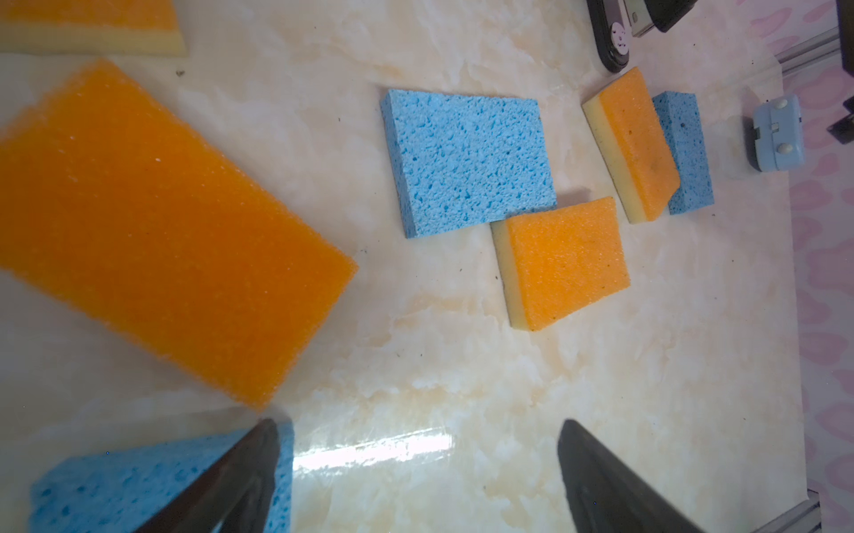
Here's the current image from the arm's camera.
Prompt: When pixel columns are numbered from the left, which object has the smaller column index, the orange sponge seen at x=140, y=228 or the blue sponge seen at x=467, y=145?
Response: The orange sponge

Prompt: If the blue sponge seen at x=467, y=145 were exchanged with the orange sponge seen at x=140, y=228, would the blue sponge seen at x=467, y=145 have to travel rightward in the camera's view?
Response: No

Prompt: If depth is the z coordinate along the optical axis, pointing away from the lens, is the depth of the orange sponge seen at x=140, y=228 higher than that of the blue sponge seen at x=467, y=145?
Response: No

